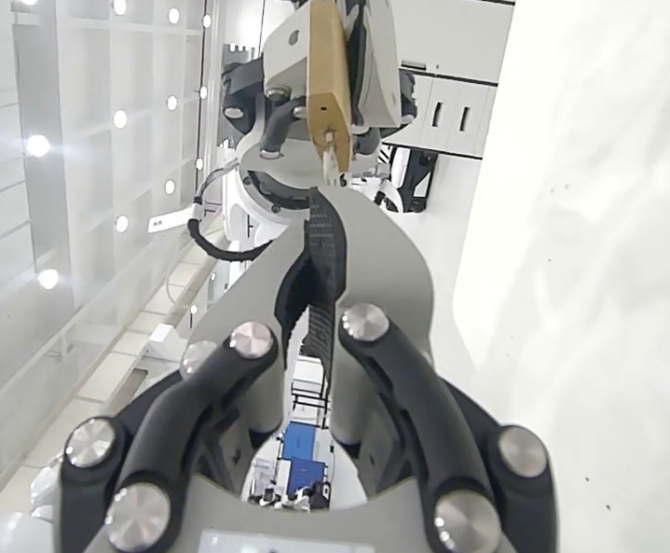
Does the gap between the lens and pixel [30, 71] exceed 9 m?
no
Does the gap between the lens and pixel [138, 7] exceed 4 m?
yes
Does the gap between the lens and pixel [61, 178] exceed 2.8 m?
yes
Does the gap between the lens and pixel [504, 224] exceed 0.3 m?
yes
Does the gap between the lens and pixel [623, 103] exceed 0.5 m?
no
Does the gap between the lens and pixel [523, 360] exceed 0.81 m?
no
Estimate the distance from the camera to pixel [506, 187].
0.516 m
In the actual world, pixel [506, 187] is how far from pixel [504, 224]?
0.042 m
